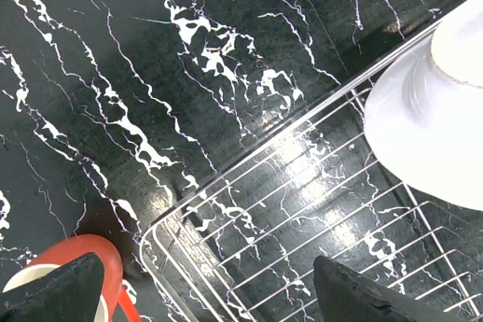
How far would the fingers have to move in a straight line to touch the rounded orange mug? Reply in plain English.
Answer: The distance from the fingertips to the rounded orange mug is 18.4 cm.
